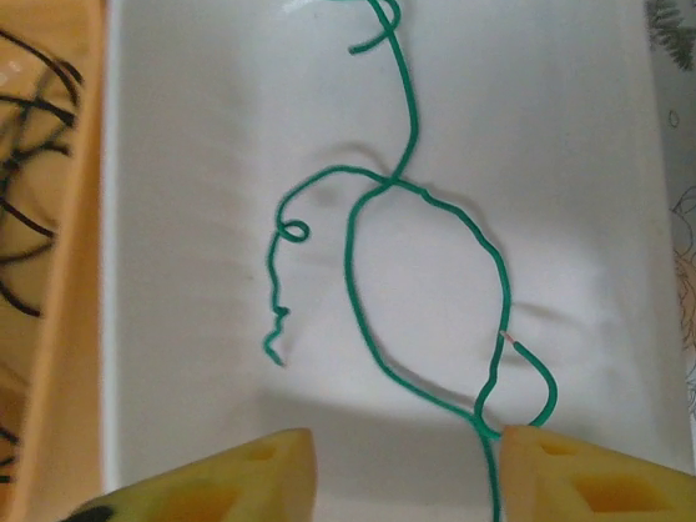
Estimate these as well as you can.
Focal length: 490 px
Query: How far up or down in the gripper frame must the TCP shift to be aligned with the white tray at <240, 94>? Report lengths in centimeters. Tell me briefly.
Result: Estimate: 5.0 cm up.
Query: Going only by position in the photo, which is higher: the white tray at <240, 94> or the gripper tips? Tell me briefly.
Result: The white tray at <240, 94> is higher in the photo.
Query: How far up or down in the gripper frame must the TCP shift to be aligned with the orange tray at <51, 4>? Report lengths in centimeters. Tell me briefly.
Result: Estimate: 8.6 cm up.
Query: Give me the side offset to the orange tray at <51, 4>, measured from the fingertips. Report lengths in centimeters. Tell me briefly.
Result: Estimate: 15.5 cm to the left.
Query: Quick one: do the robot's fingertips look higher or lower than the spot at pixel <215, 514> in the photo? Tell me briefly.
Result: In the photo, the robot's fingertips appear higher than the spot at pixel <215, 514>.
